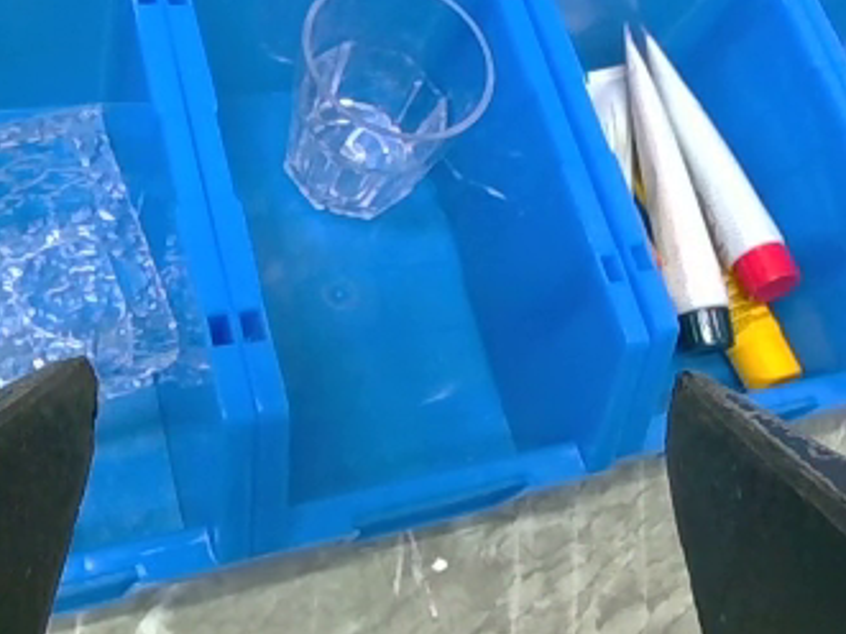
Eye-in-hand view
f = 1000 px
Q1. What distance is the cup at (397, 67) from the robot's fingertips?
[A] 0.68 meters
[B] 1.30 meters
[C] 0.35 meters
A1. C

